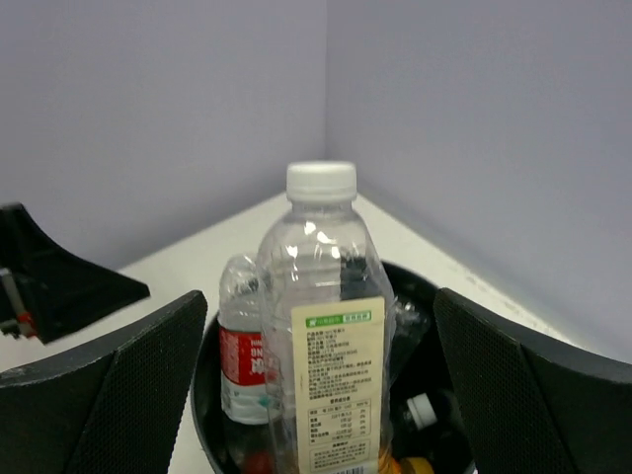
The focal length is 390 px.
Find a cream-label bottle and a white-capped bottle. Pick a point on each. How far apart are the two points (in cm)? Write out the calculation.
Cream-label bottle: pixel (331, 327), depth ≈ 20.6 cm
White-capped bottle: pixel (424, 409), depth ≈ 39.6 cm
Offset in the image plane ≈ 16.0 cm
Depth offset = 39.6 − 20.6 = 19.0 cm
Distance = √(offset in the image plane² + depth offset²) = √(16.0² + 19.0²) = 24.8 cm
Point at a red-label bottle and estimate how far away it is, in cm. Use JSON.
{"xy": [242, 356], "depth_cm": 28.6}
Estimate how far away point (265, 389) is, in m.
0.29
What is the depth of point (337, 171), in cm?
21.6
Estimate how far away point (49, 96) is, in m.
0.54
